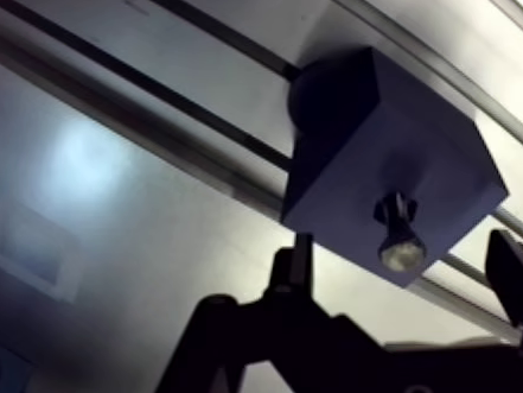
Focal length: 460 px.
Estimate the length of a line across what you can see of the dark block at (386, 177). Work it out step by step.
True span ≈ 10.9 cm
Edge pixels: (289, 108), (465, 233)
Span in the image = √((465 - 289)² + (233 - 108)²) = 216 px
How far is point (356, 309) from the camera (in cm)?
32.9
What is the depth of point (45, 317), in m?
0.36
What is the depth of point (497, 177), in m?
0.20
